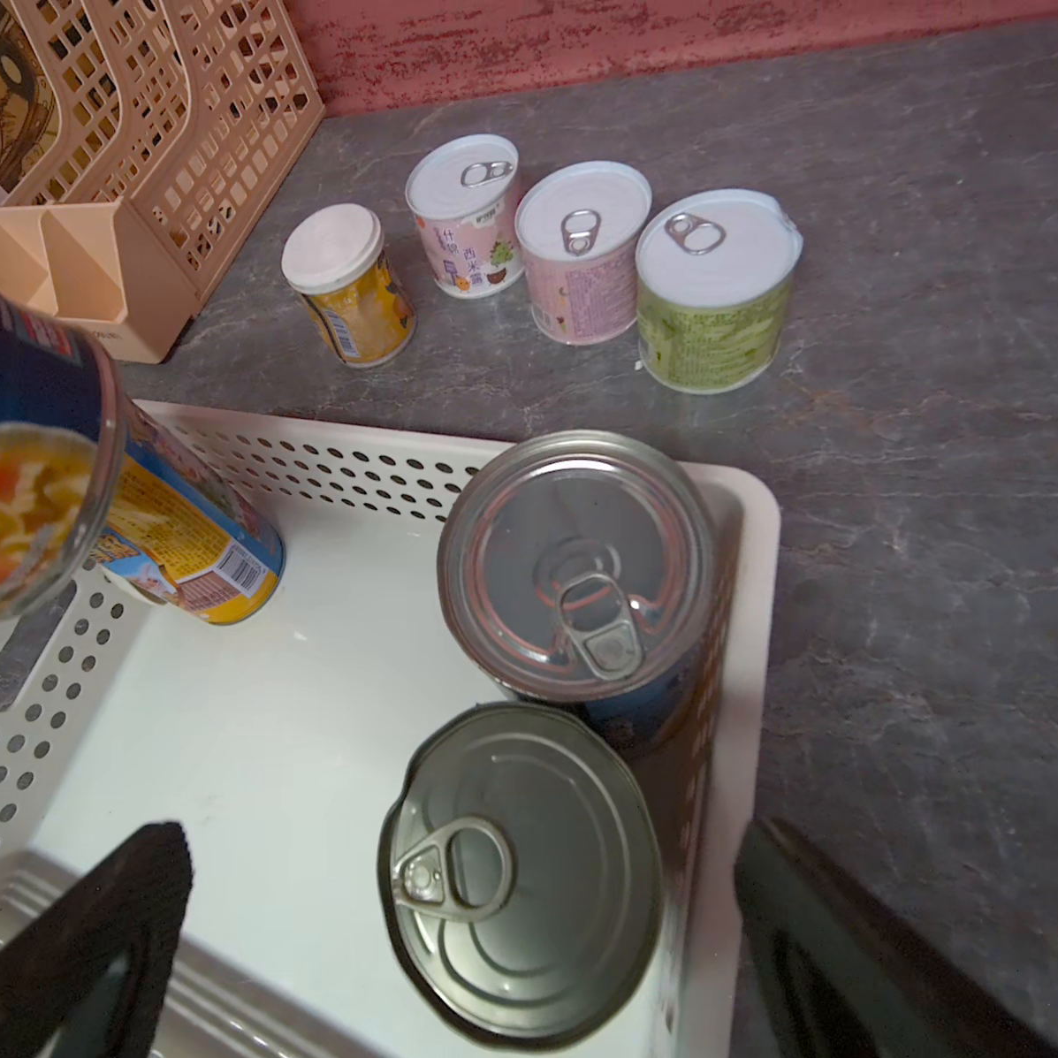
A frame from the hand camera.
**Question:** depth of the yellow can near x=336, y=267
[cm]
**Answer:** 35.5 centimeters.

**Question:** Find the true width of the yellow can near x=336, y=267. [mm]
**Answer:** 57 millimeters.

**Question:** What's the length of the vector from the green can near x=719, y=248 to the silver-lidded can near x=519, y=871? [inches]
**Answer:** 10.9 inches.

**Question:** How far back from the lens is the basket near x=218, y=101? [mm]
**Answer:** 490 millimeters.

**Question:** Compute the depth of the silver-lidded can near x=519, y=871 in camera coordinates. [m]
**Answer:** 0.154 meters.

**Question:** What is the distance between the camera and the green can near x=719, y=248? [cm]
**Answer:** 29.4 centimeters.

